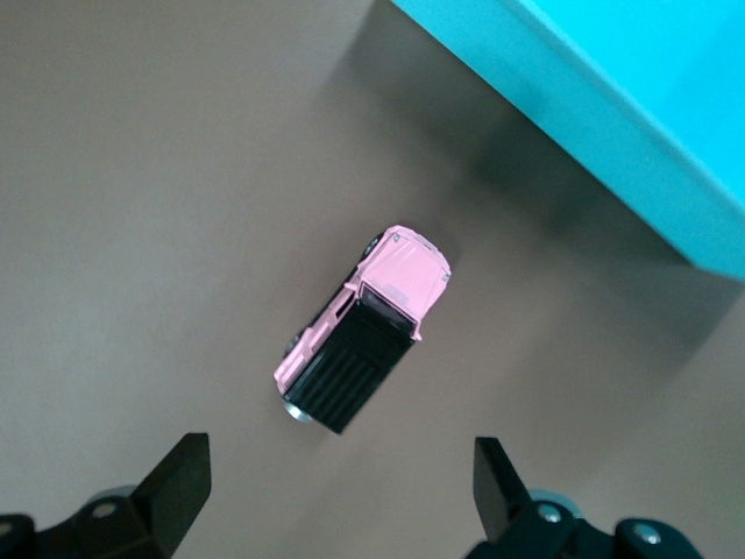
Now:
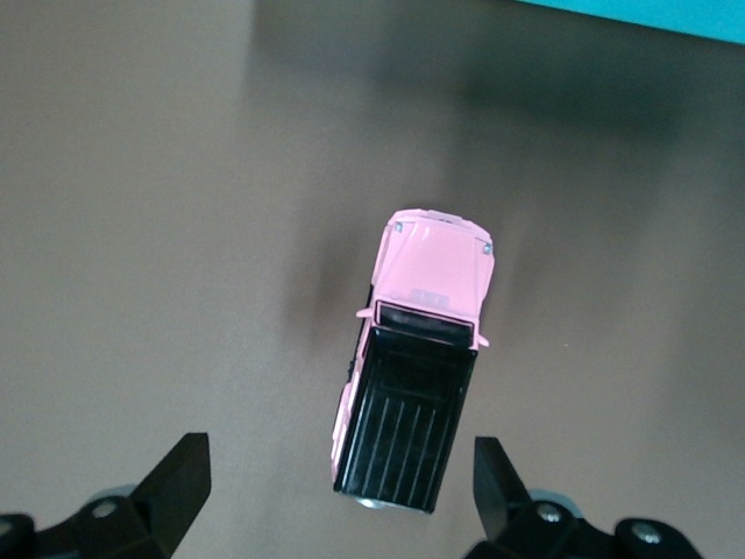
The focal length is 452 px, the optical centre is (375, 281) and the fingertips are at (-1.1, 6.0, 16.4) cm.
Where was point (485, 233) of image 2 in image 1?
[448, 266]
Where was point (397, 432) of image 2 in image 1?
[342, 373]
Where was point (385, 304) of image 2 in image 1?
[367, 286]
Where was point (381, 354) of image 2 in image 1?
[355, 319]
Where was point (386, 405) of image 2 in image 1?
[343, 353]
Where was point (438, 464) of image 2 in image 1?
[359, 404]
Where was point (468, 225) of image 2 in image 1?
[440, 256]
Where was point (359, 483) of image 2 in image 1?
[301, 398]
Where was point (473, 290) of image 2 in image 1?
[425, 301]
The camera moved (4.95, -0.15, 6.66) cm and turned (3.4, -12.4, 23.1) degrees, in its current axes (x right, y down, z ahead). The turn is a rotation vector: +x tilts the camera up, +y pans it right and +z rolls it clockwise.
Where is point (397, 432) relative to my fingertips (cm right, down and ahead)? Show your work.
In image 1: (342, 373)
Lens distortion: small
With the camera's turn undone = (342, 373) rotated by (-3.4, 12.4, -23.1) degrees = (484, 388)
Disparity in x = 484 - 397 = 87 px
Pixels from centre = 484 - 375 = 109 px
Depth = (focal length * move right - pixels from centre * move ahead) / disparity = (452 * 4.95 - 109 * 6.66) / 87 = (2237.4 - 725.94) / 87 = 1511.46 / 87 = 17.4 cm
Right of the camera = (x - centre x) * depth / focal length = (397 - 375) * 17.4 / 452 = 0.8 cm
Down from the camera = (y - centre y) * depth / focal length = (432 - 281) * 17.4 / 452 = 5.8 cm
From the fingertips = (right, down, depth) - fingertips = (0.8, 5.8, 17.4) - (-1.1, 6.0, 16.4) = (1.9, -0.2, 1.0) cm
Between the fingers? maybe
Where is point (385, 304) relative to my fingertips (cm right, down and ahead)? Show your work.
In image 1: (367, 286)
Lens distortion: small
With the camera's turn undone = (367, 286) rotated by (-3.4, 12.4, -23.1) degrees = (472, 296)
Disparity in x = 472 - 385 = 87 px
Pixels from centre = 472 - 375 = 97 px
Depth = (focal length * move right - pixels from centre * move ahead) / disparity = (452 * 4.95 - 97 * 6.66) / 87 = (2237.4 - 646.02) / 87 = 1591.38 / 87 = 18.3 cm
Right of the camera = (x - centre x) * depth / focal length = (385 - 375) * 18.3 / 452 = 0.4 cm
Down from the camera = (y - centre y) * depth / focal length = (304 - 281) * 18.3 / 452 = 0.9 cm
From the fingertips = (right, down, depth) - fingertips = (0.4, 0.9, 18.3) - (-1.1, 6.0, 16.4) = (1.5, -5.1, 1.9) cm
Between the fingers? no
